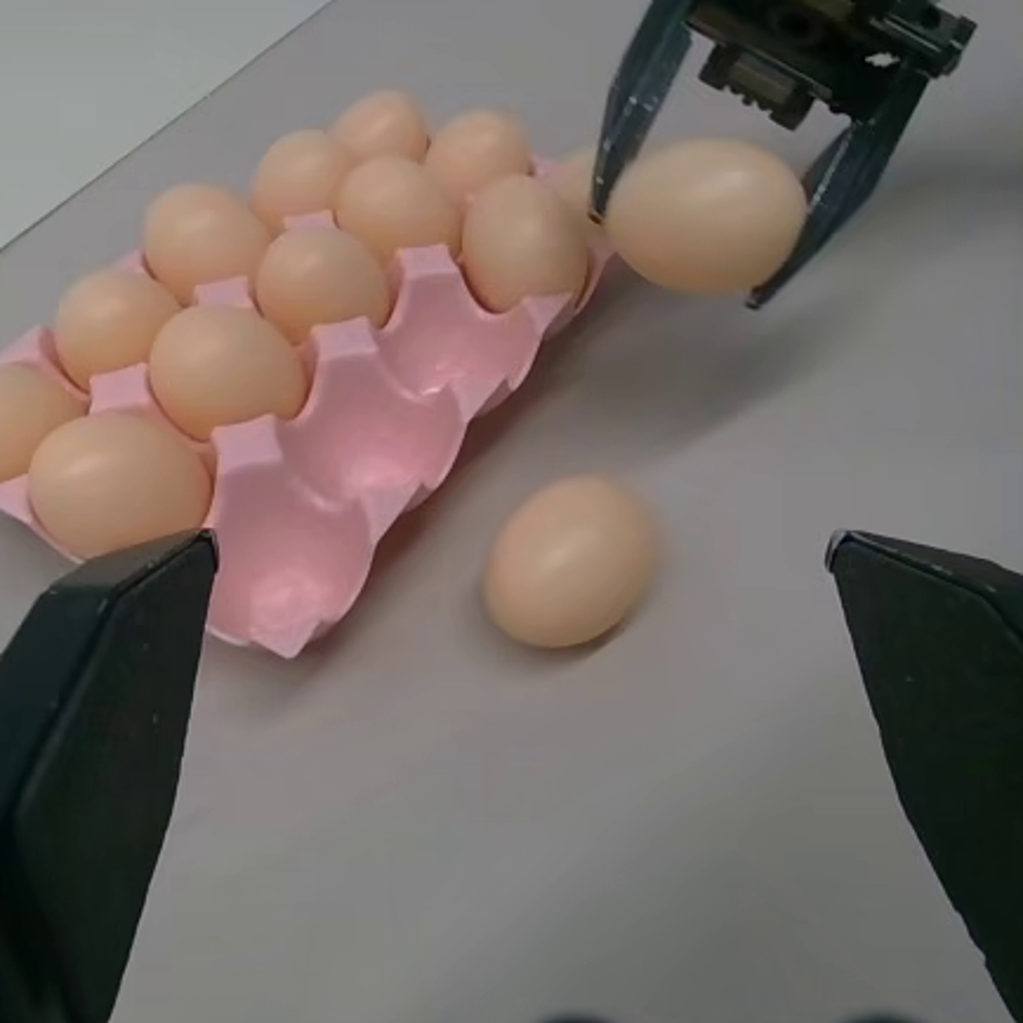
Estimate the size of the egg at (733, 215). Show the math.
Real span: about 4.8 cm
Edges: (606, 215), (804, 215)
Span in the image = 804 - 606 = 198 px
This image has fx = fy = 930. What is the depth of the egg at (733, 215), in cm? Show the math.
Distance from the camera = focal length * real span / span in the image = 930 * 4.8 / 198 = 22.5 cm
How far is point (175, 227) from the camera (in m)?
0.28
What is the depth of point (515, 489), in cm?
26.4
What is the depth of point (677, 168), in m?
0.23
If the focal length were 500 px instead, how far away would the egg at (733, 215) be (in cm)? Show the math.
Distance from the camera = focal length * real span / span in the image = 500 * 4.8 / 198 = 12.1 cm
